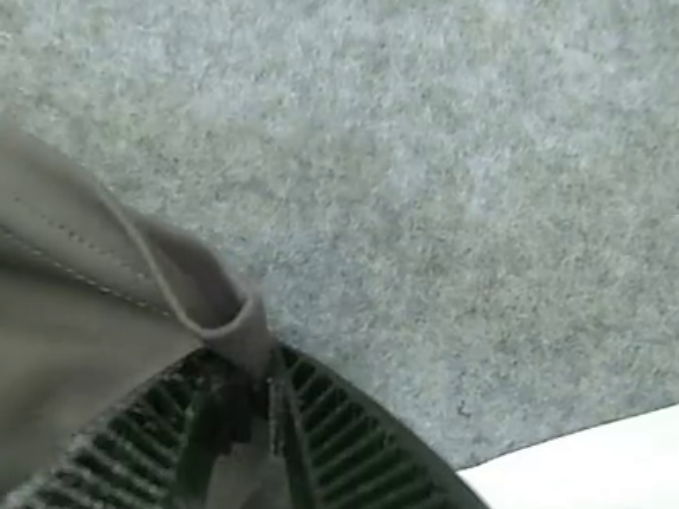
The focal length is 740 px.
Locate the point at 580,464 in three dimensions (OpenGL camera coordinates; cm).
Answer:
(5.9, -5.1, -18.4)

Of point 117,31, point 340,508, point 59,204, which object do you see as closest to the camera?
point 340,508

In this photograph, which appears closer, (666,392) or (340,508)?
(340,508)

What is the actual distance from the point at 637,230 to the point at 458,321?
0.163 feet

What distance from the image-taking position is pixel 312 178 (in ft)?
0.59

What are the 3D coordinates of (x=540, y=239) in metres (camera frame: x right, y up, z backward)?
(0.049, 0.004, -0.186)

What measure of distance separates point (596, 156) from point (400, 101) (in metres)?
0.05

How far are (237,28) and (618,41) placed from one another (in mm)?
94

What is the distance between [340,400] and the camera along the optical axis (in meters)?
0.12

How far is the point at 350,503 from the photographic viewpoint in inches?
3.74

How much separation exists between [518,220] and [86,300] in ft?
0.34

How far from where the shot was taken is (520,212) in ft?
0.61

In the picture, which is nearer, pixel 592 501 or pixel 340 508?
pixel 340 508

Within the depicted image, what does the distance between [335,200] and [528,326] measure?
0.187ft

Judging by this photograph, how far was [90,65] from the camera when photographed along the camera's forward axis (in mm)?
175

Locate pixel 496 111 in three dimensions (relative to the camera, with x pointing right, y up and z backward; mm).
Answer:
(38, 35, -185)

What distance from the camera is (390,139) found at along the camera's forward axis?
7.19 inches

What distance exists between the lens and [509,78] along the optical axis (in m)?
0.18

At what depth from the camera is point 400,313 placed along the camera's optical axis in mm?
183

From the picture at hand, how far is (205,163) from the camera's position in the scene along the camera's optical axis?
0.18 m

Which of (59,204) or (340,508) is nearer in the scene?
(340,508)

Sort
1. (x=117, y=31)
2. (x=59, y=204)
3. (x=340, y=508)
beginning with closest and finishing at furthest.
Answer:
1. (x=340, y=508)
2. (x=59, y=204)
3. (x=117, y=31)

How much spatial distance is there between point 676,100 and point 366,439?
0.13 metres
